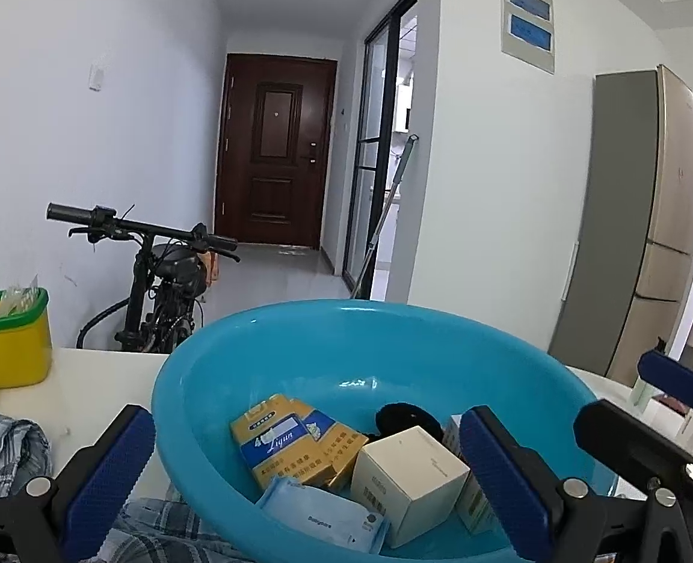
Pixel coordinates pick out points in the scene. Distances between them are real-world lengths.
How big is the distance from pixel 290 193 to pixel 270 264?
0.906m

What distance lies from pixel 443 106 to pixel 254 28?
2.983 metres

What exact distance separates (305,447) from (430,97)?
1.521 metres

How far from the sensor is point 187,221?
266.7cm

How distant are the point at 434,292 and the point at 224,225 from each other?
2988mm

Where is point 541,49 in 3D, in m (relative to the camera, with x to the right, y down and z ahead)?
(0.966, -1.114, 1.330)

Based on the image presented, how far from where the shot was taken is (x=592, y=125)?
147.5cm

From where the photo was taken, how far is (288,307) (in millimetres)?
376

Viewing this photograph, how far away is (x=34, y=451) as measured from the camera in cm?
20.2

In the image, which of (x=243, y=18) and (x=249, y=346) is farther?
(x=243, y=18)

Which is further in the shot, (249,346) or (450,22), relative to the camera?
(450,22)

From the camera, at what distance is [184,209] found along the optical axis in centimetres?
251.2

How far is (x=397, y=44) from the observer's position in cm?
215.6

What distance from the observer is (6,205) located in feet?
1.889

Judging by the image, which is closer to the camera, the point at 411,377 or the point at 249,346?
the point at 249,346

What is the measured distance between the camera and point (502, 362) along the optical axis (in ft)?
1.154

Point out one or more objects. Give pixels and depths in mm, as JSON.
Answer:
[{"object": "blue wipes pack", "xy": [323, 518], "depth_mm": 194}, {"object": "blue plastic basin", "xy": [248, 370], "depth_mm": 319}, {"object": "white box", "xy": [411, 476], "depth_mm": 212}, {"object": "yellow bin", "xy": [2, 340], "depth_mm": 255}]

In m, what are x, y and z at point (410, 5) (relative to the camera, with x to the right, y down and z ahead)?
(0.462, -1.766, 1.860)
